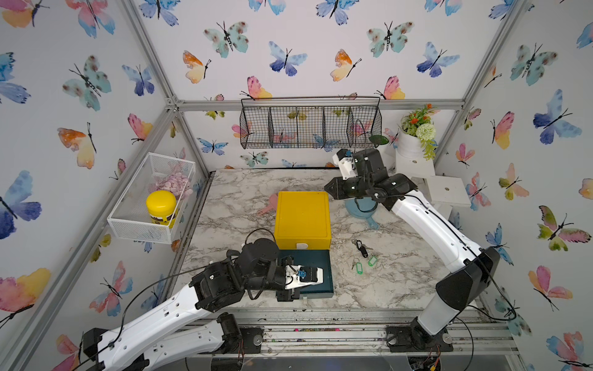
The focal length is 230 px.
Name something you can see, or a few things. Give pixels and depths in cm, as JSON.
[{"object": "key with black tag", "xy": [363, 249], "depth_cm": 95.9}, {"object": "aluminium base rail", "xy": [288, 332], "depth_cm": 78.3}, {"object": "pink flower bunch", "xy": [178, 183], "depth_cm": 70.4}, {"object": "yellow lidded jar", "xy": [161, 205], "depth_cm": 64.2}, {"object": "white pot with flowers", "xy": [417, 138], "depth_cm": 86.7}]
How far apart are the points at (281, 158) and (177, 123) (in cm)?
49.6
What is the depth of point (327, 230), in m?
0.762
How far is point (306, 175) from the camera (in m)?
1.234
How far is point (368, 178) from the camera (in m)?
0.581
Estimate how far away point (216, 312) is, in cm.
47.4
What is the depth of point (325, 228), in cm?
76.9
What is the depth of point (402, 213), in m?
0.525
